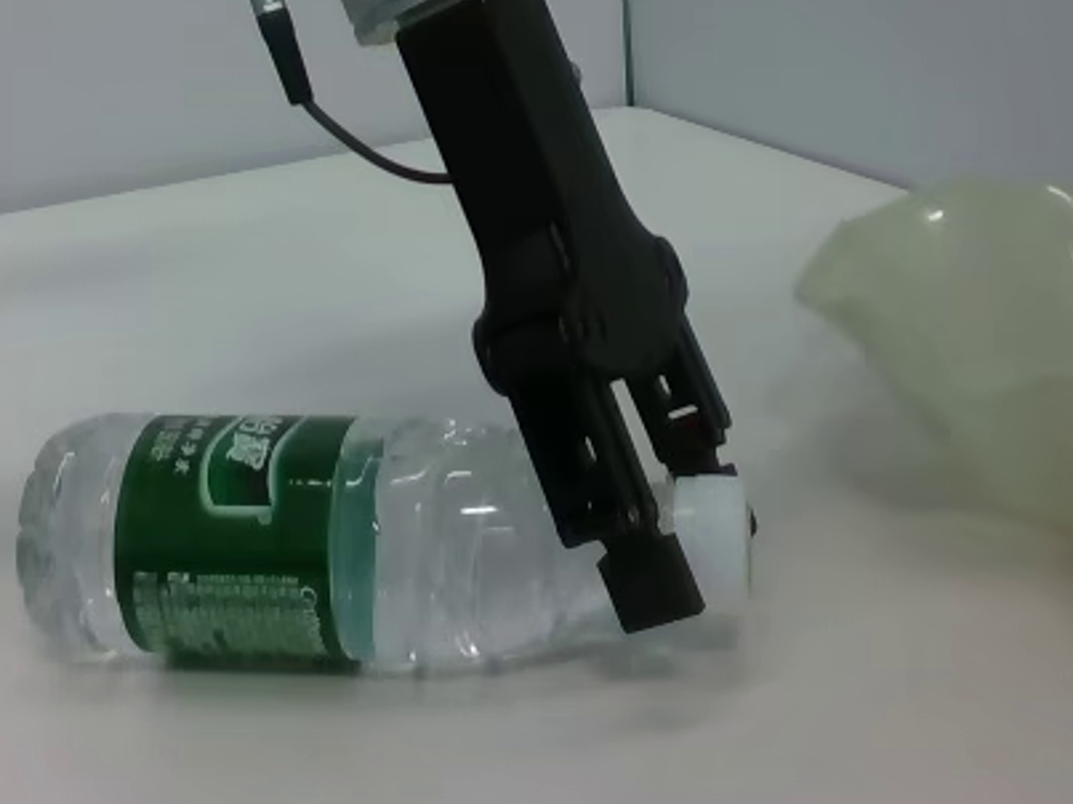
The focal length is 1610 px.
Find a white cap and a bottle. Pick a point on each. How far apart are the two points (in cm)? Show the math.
White cap: at (725, 523), depth ≈ 37.7 cm
Bottle: at (256, 573), depth ≈ 37.8 cm
Gap across the image ≈ 11.0 cm
Depth gap = 37.8 - 37.7 = 0.1 cm
Straight-line distance = sqrt(gap across the image^2 + depth gap^2) = sqrt(11.0^2 + 0.1^2) = 11.0 cm
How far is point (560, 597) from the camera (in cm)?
37.4
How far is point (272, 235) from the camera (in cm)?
77.5
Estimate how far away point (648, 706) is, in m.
0.378
